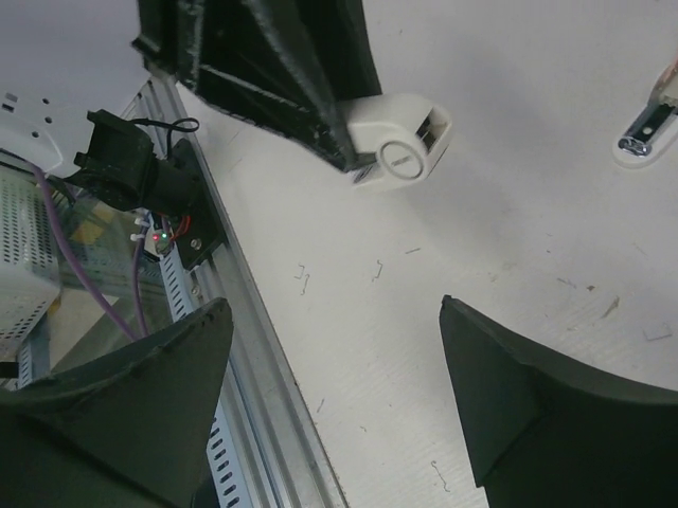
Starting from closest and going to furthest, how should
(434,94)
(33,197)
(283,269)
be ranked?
(434,94) → (283,269) → (33,197)

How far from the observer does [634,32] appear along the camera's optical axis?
288 mm

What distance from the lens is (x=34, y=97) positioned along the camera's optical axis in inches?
14.50

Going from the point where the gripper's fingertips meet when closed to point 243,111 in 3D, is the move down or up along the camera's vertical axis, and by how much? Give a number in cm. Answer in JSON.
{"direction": "up", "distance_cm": 8.4}

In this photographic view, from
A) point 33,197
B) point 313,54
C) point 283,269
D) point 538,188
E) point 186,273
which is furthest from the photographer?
point 33,197

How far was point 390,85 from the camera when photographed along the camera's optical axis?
1.312 ft

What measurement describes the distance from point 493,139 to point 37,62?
0.687 meters

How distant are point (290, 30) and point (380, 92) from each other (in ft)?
0.200

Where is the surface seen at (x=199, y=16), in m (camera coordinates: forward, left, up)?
(0.144, 0.050, 0.085)

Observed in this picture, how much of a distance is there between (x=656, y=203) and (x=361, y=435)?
258 mm

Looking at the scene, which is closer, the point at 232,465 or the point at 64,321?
the point at 232,465

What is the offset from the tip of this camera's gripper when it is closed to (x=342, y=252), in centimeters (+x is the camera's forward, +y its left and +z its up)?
(22.8, -0.3, 2.2)

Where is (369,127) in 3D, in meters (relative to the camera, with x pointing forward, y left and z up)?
(0.177, -0.012, 0.056)

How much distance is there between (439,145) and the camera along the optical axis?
7.03 inches

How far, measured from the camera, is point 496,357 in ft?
0.322

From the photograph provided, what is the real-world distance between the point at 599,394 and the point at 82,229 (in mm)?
800

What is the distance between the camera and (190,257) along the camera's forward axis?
493mm

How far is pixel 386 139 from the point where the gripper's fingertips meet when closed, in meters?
0.075

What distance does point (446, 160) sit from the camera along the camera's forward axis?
0.344 m

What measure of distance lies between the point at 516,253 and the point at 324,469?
0.227 m

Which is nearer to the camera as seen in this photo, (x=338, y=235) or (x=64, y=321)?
(x=338, y=235)

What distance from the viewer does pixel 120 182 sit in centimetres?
42.2

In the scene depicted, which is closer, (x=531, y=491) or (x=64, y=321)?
(x=531, y=491)

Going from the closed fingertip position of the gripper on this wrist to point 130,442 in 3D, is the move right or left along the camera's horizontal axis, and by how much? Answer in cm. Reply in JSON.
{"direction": "left", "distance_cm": 3.8}

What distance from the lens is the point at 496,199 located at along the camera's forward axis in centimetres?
31.1

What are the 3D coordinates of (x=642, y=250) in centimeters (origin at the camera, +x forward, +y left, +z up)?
(25.2, -18.6, 0.4)

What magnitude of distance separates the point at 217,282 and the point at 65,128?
209 mm
